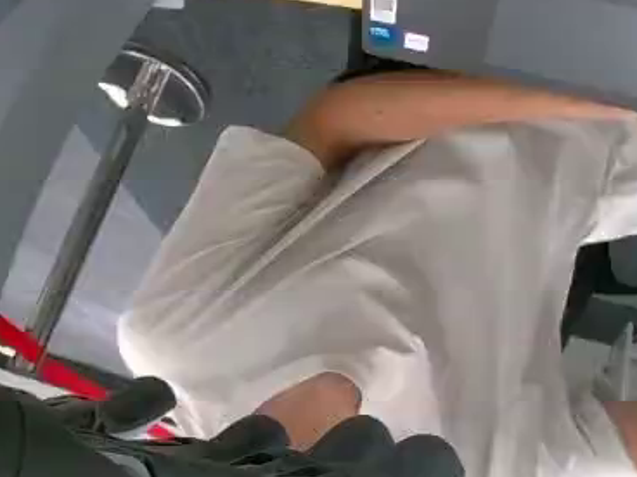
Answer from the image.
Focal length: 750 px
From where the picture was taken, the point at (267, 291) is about 636 millimetres away.
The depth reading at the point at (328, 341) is 611 millimetres.
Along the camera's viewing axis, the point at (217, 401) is 609 millimetres out.
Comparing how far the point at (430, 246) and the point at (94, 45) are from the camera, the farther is the point at (94, 45).
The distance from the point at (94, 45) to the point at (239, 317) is 1148 millimetres.
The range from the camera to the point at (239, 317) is 628 millimetres.
